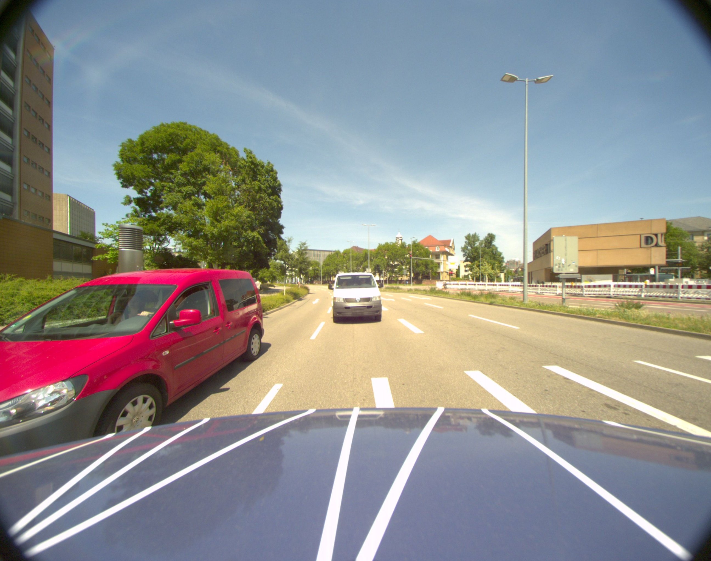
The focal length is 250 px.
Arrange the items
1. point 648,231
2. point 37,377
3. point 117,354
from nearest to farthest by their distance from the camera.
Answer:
1. point 37,377
2. point 117,354
3. point 648,231

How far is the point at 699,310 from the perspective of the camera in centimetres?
1186

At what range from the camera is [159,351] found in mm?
2684

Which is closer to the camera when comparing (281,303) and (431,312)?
(431,312)

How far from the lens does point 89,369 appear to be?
2147mm

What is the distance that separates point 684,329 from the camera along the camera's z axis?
6.80 metres

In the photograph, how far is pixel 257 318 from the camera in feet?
17.3

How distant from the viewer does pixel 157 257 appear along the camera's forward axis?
32570 mm

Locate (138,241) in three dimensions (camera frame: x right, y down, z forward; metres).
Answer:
(-11.32, -2.15, 12.94)

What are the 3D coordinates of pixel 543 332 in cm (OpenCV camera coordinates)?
(557, 146, 743)

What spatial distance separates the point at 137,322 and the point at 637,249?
1562 inches

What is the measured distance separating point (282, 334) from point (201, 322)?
15.6 ft

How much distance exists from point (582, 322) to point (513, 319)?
79.2 inches

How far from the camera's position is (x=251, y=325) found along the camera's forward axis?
491 centimetres

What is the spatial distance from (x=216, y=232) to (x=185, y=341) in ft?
22.5

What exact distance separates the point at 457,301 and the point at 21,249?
27.6 metres

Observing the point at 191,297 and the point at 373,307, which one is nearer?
the point at 191,297

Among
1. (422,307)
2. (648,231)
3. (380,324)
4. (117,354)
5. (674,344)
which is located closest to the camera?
(117,354)

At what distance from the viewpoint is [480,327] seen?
832 cm

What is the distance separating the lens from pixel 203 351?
3.34 m

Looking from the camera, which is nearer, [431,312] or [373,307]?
[373,307]

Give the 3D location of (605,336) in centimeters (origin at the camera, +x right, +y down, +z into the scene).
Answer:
(663, 142, 666)

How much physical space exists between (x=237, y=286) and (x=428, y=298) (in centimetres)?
1826
